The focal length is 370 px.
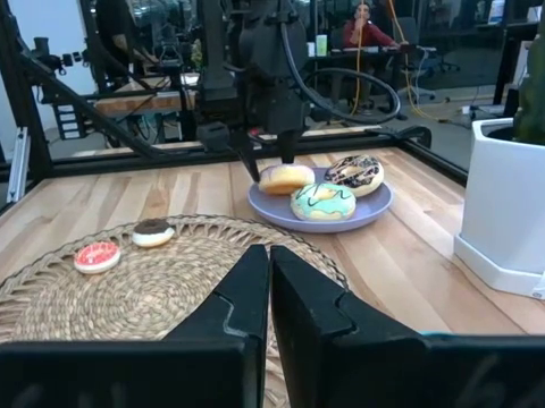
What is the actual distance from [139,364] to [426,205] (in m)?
0.546

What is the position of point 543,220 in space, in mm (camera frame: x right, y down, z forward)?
(223, 14, 323)

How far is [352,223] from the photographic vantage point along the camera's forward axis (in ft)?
1.486

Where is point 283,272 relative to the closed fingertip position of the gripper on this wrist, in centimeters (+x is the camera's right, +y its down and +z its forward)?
(0.2, -0.3, -2.3)

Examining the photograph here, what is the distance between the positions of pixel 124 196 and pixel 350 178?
0.366 m

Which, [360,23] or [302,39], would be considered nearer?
[302,39]

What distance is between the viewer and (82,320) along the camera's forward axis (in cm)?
32.3

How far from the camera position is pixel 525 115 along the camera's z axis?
1.120 feet

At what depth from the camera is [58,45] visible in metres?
2.531

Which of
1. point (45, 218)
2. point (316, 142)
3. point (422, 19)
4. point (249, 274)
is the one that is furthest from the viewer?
point (422, 19)

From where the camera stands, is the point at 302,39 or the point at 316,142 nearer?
the point at 302,39

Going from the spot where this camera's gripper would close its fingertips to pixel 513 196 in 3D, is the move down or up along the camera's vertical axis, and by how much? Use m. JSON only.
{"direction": "up", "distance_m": 0.025}

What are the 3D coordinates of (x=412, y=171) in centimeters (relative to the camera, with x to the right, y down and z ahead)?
(23.7, -5.5, 65.1)

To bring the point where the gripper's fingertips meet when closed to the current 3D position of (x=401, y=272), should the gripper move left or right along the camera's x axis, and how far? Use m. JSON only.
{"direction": "right", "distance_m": 0.130}

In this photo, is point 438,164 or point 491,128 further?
point 438,164

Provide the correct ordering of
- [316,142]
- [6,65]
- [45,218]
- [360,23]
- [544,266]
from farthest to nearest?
[360,23] > [316,142] > [6,65] > [45,218] > [544,266]

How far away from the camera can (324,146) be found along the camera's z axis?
2.541 feet

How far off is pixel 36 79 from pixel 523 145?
744 millimetres

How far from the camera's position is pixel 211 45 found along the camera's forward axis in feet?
2.036

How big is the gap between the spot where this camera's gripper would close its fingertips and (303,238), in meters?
0.349

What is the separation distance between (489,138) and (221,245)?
0.971 feet

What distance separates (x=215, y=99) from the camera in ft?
2.129

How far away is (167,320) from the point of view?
323 mm

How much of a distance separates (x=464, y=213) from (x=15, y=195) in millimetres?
688

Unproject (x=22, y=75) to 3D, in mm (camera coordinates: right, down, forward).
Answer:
(-449, -231, 621)

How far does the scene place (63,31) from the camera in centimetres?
252.5

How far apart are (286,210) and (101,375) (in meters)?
0.480
